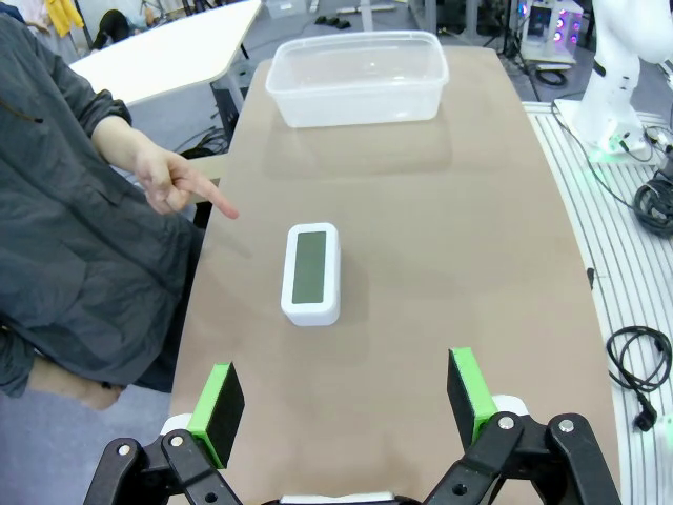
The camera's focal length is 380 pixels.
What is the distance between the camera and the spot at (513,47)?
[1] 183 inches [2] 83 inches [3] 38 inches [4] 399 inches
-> [2]
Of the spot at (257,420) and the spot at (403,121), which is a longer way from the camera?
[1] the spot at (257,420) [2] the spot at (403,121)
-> [2]
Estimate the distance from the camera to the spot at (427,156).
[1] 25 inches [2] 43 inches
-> [1]
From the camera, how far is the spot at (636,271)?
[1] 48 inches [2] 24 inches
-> [2]
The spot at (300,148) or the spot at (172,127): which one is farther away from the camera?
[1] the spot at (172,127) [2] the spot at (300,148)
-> [1]
